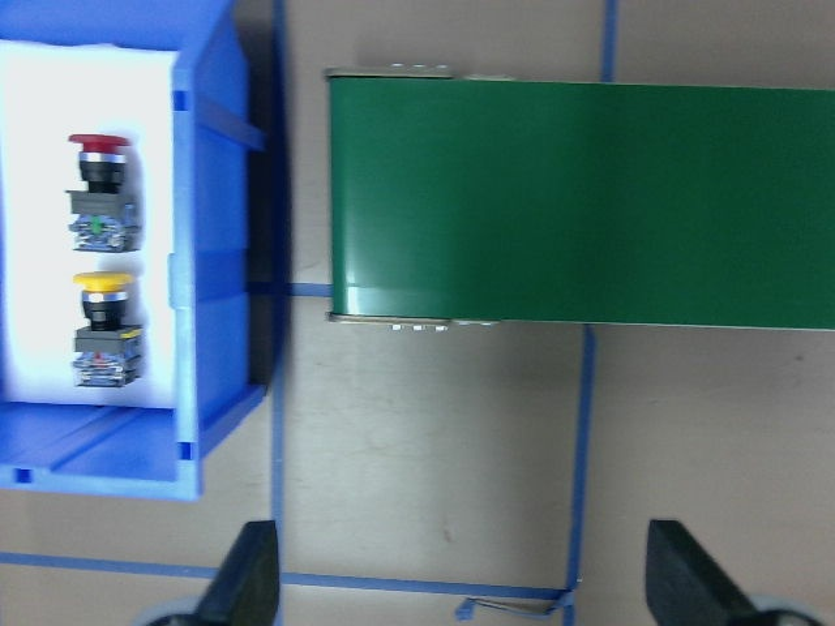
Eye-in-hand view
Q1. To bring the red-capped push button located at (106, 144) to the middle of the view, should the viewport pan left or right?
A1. left

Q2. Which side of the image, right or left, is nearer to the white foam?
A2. left

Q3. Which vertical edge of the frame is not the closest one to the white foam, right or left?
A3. right

